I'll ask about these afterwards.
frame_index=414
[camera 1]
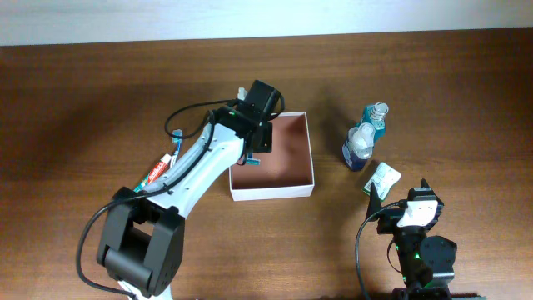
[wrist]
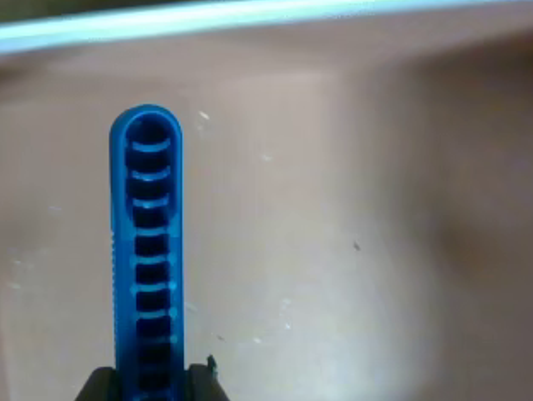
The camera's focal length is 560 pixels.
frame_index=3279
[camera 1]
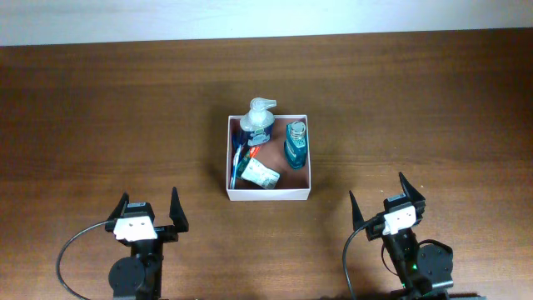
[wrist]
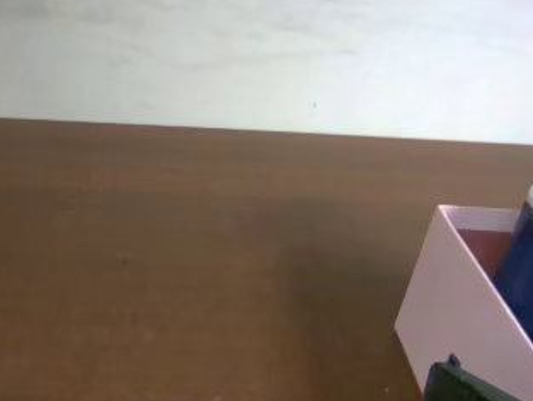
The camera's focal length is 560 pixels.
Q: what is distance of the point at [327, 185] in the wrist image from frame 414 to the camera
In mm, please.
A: 192
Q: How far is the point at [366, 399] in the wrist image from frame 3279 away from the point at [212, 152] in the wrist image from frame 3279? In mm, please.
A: 321
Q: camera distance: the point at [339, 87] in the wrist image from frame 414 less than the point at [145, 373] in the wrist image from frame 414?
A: no
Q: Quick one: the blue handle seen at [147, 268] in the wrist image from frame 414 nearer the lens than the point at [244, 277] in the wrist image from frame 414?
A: yes
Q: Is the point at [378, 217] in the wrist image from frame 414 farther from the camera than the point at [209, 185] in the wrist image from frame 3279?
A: no
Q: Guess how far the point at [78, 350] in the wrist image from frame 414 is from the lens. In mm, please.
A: 179
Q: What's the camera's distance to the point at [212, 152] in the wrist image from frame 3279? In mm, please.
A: 577
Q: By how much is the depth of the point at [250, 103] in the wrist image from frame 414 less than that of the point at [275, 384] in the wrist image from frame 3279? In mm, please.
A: 136
